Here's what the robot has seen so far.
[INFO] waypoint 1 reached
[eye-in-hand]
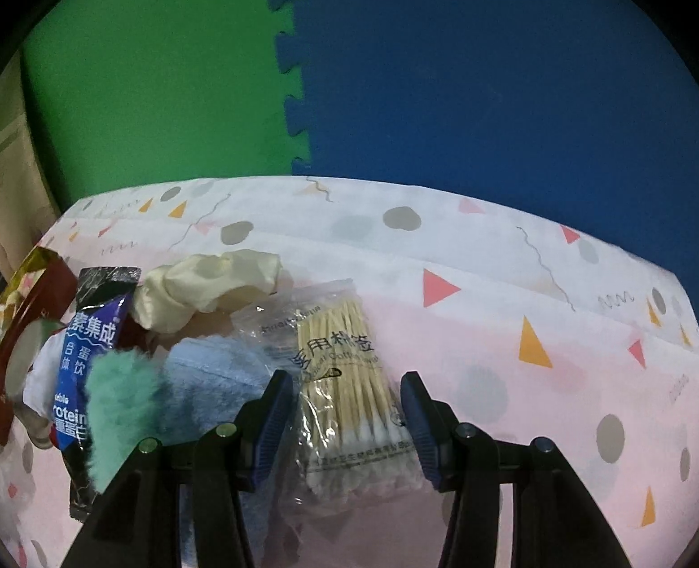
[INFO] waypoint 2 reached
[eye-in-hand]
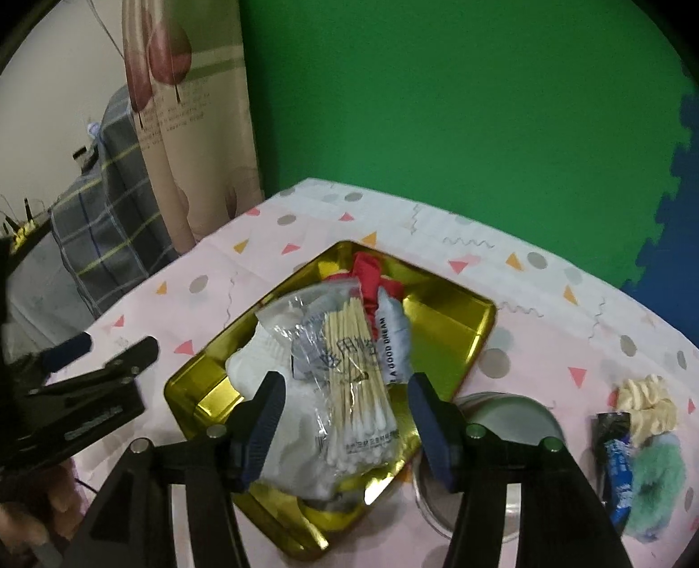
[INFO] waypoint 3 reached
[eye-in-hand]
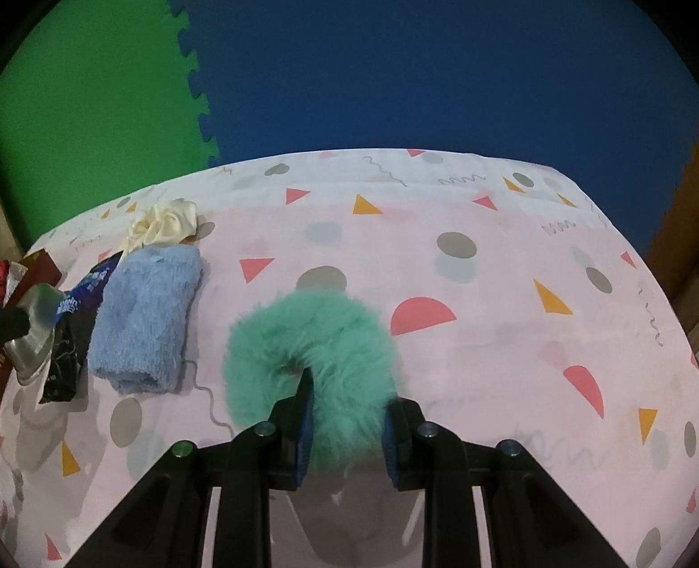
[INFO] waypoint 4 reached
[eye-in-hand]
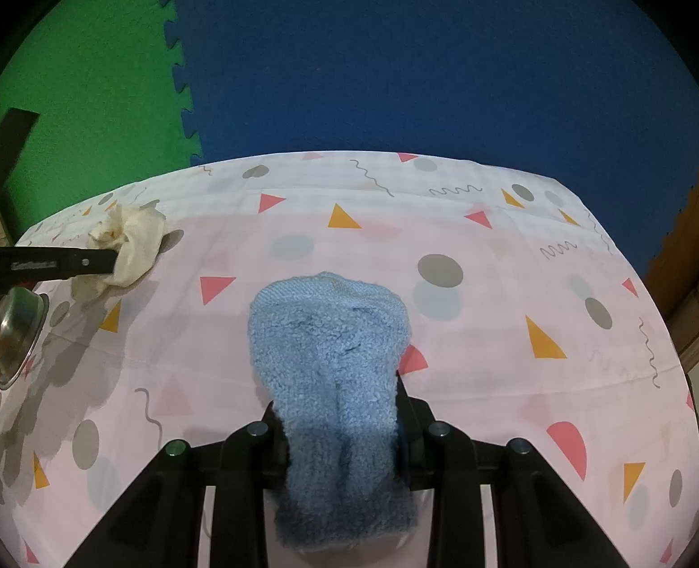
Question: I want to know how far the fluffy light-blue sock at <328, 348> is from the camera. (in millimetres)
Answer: roughly 98 millimetres

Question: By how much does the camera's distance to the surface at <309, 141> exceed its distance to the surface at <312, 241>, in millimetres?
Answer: roughly 120 millimetres

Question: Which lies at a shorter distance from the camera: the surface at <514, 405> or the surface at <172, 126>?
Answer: the surface at <514, 405>

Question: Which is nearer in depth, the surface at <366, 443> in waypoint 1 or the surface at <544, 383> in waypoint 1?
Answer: the surface at <366, 443> in waypoint 1

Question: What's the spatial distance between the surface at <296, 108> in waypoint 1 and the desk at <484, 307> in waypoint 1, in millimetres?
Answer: roughly 253 millimetres

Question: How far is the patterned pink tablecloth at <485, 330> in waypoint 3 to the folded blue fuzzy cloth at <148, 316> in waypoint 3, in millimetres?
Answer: roughly 194 millimetres

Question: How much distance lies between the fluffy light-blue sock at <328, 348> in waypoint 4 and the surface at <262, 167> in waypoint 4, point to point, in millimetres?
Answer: roughly 268 millimetres

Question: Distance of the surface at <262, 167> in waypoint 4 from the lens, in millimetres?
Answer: roughly 291 millimetres

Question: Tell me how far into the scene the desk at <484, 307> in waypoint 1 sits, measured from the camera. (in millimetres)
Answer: roughly 160 millimetres

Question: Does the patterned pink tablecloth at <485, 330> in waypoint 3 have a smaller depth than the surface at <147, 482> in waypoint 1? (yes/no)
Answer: no

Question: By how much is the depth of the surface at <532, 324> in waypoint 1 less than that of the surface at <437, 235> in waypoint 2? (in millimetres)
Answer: 216 millimetres

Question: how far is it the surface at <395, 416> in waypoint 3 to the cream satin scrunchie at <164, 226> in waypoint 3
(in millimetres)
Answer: roughly 231 millimetres

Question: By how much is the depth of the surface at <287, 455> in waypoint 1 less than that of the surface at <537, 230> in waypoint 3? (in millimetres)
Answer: 119 millimetres

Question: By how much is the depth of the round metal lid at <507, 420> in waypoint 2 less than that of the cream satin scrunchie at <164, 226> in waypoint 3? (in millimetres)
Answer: 53 millimetres

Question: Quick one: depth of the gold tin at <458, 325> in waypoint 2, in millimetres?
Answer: roughly 248 millimetres

